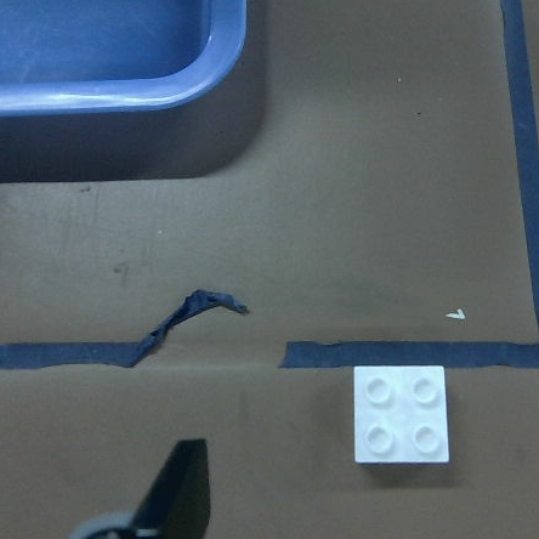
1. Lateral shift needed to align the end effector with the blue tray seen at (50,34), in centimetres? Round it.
15 centimetres to the left
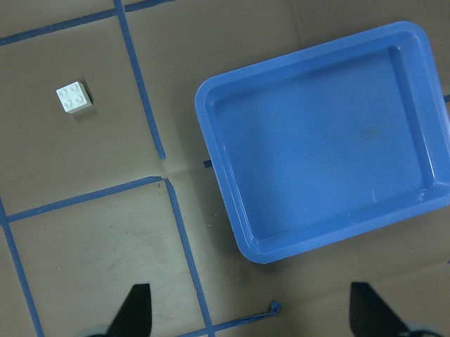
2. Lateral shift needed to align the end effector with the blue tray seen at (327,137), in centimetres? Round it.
13 centimetres to the right
